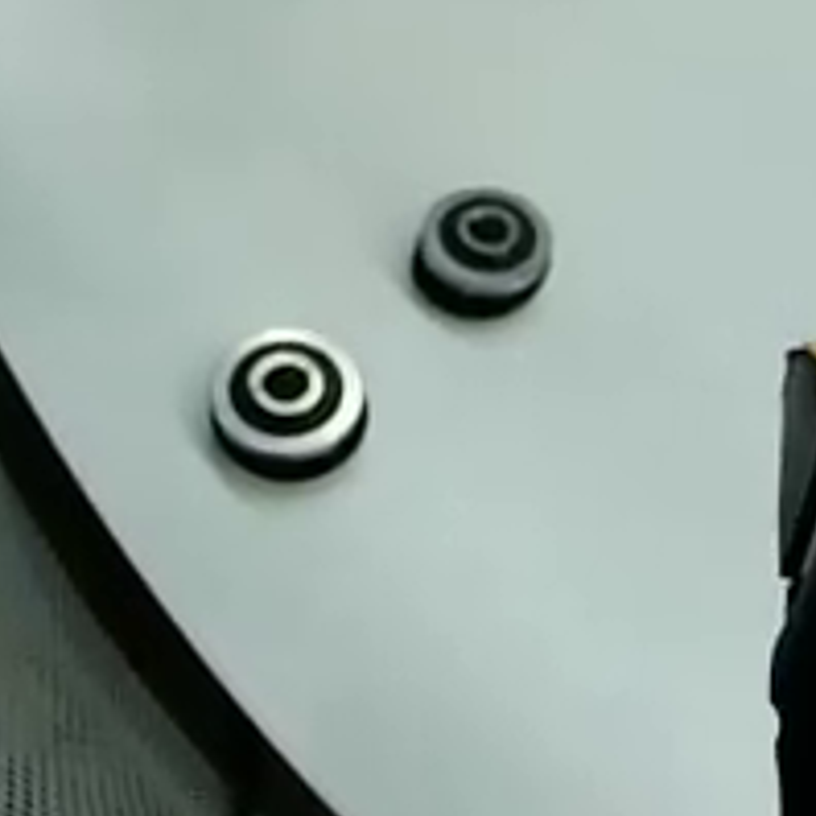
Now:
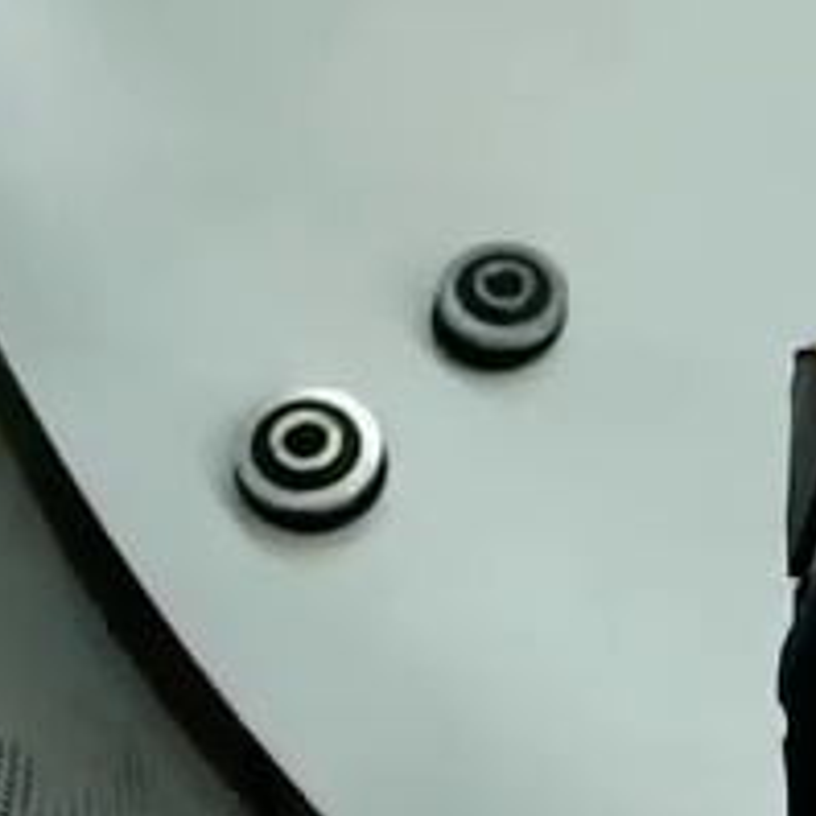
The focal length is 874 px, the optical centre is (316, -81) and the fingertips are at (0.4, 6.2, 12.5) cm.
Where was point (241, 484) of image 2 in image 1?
[217, 428]
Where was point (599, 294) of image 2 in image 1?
[581, 246]
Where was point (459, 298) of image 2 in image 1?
[442, 243]
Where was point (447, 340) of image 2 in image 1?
[428, 285]
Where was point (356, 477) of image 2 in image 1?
[336, 423]
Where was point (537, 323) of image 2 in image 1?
[521, 271]
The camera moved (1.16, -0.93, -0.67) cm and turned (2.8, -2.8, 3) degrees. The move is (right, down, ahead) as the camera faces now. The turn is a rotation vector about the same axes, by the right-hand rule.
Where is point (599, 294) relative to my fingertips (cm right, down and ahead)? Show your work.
In image 1: (581, 246)
Lens distortion: too large to triangulate
Depth ≈ 26.8 cm
Right of the camera ≈ 9.7 cm
Down from the camera ≈ 12.8 cm
From the fingertips = (right, down, depth) − fingertips = (9.7, 12.8, 26.8) − (0.4, 6.2, 12.5) = (9.3, 6.6, 14.3) cm
If I closed now, would that point be between the fingertips? no
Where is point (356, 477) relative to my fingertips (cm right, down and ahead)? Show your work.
In image 1: (336, 423)
Lens distortion: significant, but it mostly cancels in the depth
Corrected for the turn = (336, 423) rotated by (-2.8, 2.8, -3) degrees = (408, 480)
Parallax in x = 408 − 356 = 52 px
Pixels from centre = 408 − 316 = 92 px
Depth = (focal length × move right − pixels from centre × move ahead) ÷ parallax = (874 × 1.16 − 92 × (-0.67)) ÷ 52 = (1013.84 − (-61.64)) ÷ 52 = 1075.48 ÷ 52 = 20.7 cm
Right of the camera ≈ 1.1 cm
Down from the camera ≈ 15.5 cm
From the fingertips = (right, down, depth) − fingertips = (1.1, 15.5, 20.7) − (0.4, 6.2, 12.5) = (0.7, 9.3, 8.2) cm
If I closed now, would that point be between the fingertips? no
